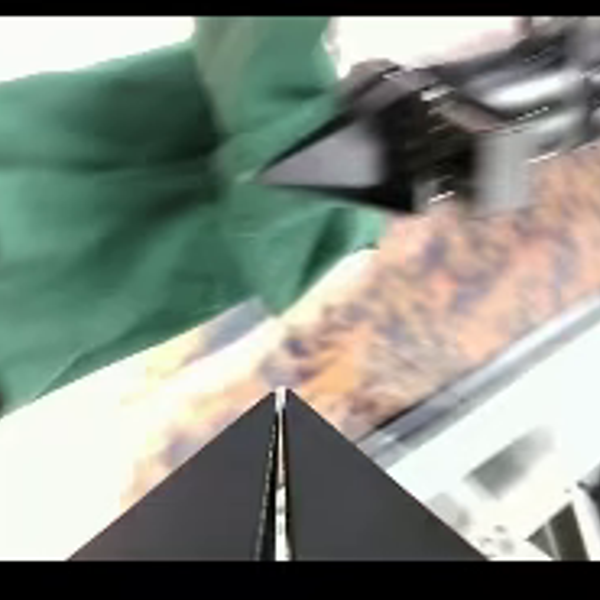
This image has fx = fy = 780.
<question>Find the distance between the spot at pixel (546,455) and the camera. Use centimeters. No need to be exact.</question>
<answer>73 cm.</answer>
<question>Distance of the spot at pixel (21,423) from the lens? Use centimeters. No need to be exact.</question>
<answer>48 cm.</answer>
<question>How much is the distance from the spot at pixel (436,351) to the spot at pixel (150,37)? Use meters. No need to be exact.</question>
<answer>0.34 m.</answer>
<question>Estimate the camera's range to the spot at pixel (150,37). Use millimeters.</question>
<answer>529 mm.</answer>
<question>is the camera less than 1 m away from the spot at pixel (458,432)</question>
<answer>Yes.</answer>
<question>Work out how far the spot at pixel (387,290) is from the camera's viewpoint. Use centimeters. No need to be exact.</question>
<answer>63 cm.</answer>
